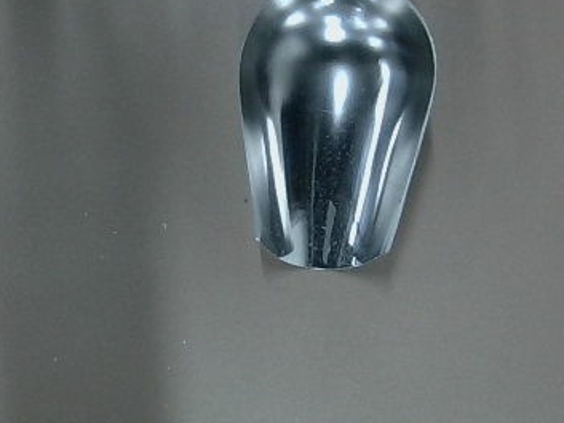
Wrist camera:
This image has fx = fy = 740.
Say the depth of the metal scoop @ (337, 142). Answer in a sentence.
The depth is 370 millimeters.
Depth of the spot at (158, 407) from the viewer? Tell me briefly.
Roughly 390 millimeters from the viewpoint.
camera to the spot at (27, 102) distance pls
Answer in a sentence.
It's roughly 400 millimeters from the lens.
